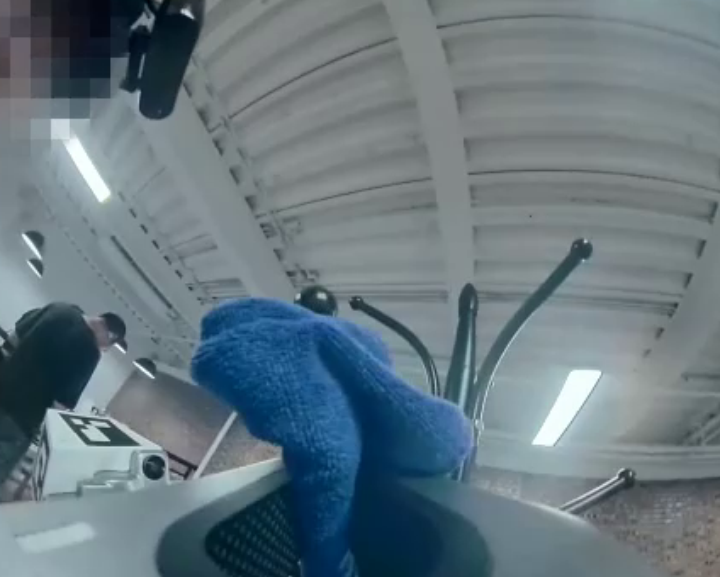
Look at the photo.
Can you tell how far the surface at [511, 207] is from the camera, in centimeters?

The surface at [511, 207] sits about 138.5 cm away.

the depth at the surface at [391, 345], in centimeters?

Roughly 254.4 cm.

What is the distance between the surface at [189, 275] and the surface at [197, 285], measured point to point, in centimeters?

About 18.0 cm.

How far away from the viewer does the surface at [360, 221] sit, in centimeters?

Maybe 179.3 cm.

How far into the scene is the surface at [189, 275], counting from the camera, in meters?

It's roughly 2.978 m from the lens.

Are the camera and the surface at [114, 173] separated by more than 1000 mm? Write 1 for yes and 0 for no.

1

